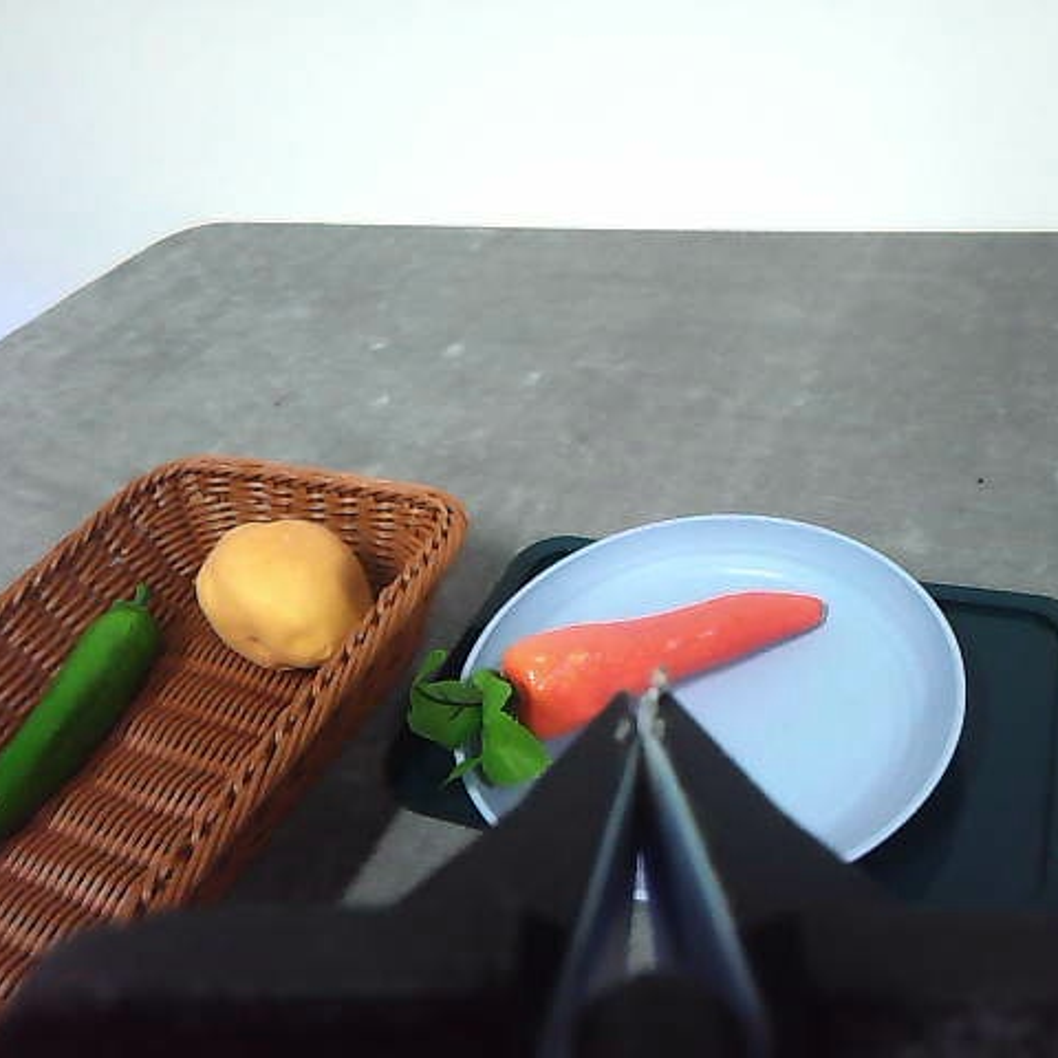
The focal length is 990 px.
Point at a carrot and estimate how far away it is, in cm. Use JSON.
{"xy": [567, 671], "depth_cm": 38.5}
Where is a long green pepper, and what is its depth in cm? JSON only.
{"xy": [106, 666], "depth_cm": 43.2}
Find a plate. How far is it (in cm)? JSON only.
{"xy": [840, 717], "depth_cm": 39.3}
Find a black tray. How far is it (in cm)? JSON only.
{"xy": [999, 838], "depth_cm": 34.9}
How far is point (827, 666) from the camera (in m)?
0.41
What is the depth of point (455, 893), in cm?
8.0
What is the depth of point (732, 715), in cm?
40.3
